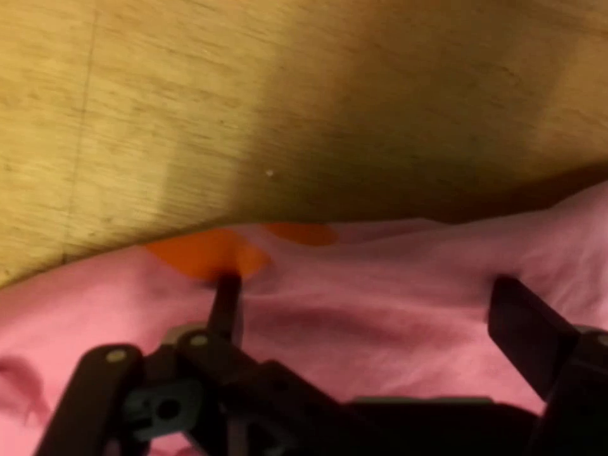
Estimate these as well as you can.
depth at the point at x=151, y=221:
16.5 centimeters
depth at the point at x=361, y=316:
16.6 centimeters
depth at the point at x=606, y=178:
18.6 centimeters
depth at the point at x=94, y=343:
16.1 centimeters
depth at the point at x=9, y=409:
16.0 centimeters
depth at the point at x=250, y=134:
16.1 centimeters
